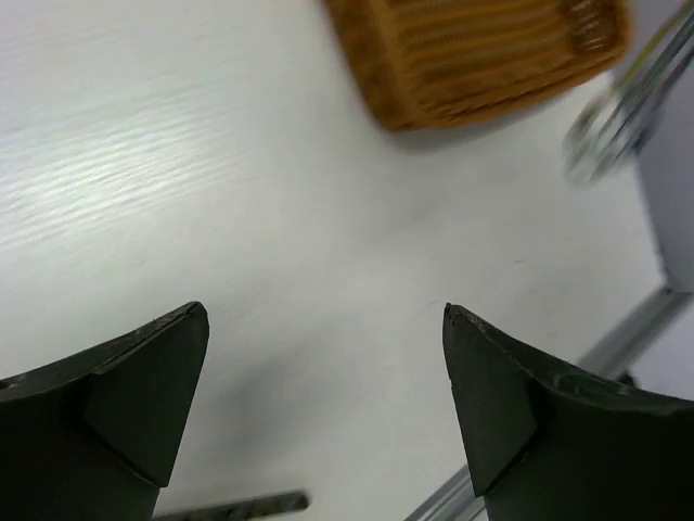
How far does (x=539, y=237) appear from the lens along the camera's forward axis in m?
0.435

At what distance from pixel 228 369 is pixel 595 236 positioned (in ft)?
1.389

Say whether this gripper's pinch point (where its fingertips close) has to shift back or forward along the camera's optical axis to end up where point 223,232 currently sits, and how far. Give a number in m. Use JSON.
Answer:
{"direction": "forward", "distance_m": 0.144}

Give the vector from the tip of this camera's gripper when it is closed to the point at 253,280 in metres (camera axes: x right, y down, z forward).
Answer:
(-0.056, -0.005, 0.154)

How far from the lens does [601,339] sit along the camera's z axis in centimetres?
48.3

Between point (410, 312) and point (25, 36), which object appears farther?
point (410, 312)

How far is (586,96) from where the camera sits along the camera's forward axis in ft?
1.534

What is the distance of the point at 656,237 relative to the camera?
58.4 cm

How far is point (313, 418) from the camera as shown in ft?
1.069

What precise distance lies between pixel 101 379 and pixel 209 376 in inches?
8.54

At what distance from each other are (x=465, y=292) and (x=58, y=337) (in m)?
0.318

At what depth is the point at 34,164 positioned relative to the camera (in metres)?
0.244

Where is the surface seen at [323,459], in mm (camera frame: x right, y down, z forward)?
(-12, 152, 330)

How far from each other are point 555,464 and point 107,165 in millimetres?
278

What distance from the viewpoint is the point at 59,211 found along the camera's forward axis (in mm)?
250

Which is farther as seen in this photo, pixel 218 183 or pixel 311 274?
pixel 311 274

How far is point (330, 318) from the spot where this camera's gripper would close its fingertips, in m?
0.183

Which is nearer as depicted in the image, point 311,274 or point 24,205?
point 24,205

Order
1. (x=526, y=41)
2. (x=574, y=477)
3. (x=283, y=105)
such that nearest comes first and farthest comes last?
(x=574, y=477)
(x=283, y=105)
(x=526, y=41)

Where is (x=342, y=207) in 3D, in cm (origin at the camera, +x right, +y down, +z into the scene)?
(0.3, -4.4, 33.4)

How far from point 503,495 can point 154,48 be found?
0.996ft

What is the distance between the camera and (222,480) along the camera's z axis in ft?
0.969

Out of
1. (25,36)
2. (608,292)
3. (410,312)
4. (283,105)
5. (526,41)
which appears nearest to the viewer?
(25,36)

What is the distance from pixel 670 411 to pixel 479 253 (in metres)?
0.366

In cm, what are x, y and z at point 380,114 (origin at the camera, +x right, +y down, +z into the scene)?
(3.2, -11.8, 33.4)

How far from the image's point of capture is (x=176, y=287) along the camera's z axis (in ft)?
0.918

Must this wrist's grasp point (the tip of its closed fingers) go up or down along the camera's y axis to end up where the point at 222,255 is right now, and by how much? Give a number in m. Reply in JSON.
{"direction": "up", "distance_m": 0.023}
